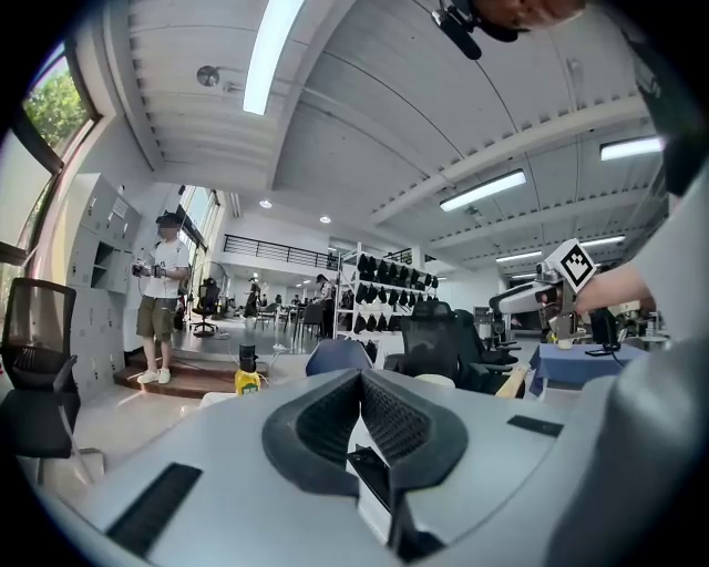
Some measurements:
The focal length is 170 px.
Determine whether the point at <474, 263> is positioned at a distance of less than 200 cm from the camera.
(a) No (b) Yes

a

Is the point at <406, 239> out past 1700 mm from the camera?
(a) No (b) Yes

b

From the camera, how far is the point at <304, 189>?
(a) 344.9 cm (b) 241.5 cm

b

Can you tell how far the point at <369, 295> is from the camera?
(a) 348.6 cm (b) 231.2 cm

b

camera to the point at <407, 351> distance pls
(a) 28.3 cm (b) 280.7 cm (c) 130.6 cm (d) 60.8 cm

c

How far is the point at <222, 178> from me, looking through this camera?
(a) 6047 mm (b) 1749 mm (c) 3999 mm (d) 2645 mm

b

